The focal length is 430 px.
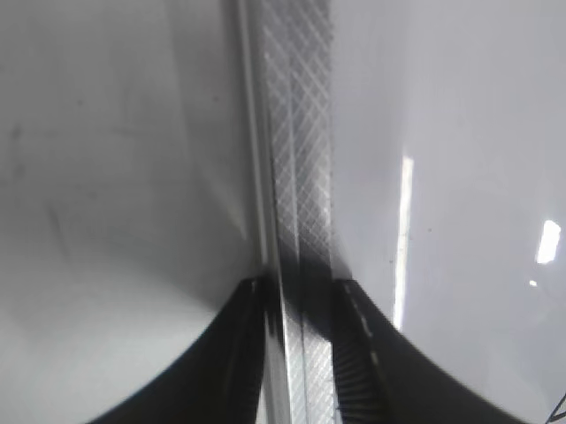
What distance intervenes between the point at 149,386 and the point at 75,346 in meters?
0.05

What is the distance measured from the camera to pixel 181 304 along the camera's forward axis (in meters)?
0.11

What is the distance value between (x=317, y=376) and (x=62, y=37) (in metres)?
0.11

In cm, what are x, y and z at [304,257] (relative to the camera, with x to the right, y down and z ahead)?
(0.5, 1.5, 10.9)

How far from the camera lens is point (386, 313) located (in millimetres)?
137

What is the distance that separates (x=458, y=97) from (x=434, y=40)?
17mm

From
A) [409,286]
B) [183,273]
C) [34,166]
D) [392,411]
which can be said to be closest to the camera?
[392,411]

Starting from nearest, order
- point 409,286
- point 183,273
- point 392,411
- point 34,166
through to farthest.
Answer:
point 392,411, point 34,166, point 183,273, point 409,286

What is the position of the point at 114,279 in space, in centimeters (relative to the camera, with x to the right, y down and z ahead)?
(-4.0, 1.9, 10.4)

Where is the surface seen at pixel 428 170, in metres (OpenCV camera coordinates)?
(0.039, -0.007, 0.117)

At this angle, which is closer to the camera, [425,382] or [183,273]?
[425,382]

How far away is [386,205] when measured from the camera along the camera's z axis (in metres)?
0.12

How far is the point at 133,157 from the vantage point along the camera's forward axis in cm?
9.3

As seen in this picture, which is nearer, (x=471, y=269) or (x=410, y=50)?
(x=410, y=50)

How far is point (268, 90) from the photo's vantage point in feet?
0.30

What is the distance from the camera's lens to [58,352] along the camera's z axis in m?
0.11

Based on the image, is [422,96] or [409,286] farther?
[409,286]

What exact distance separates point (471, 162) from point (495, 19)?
0.120ft

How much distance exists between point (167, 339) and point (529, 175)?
115mm

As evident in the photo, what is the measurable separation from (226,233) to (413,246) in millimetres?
56

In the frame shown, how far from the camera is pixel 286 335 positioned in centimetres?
11.8

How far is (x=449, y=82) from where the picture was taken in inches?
4.27

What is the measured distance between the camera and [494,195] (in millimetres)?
130
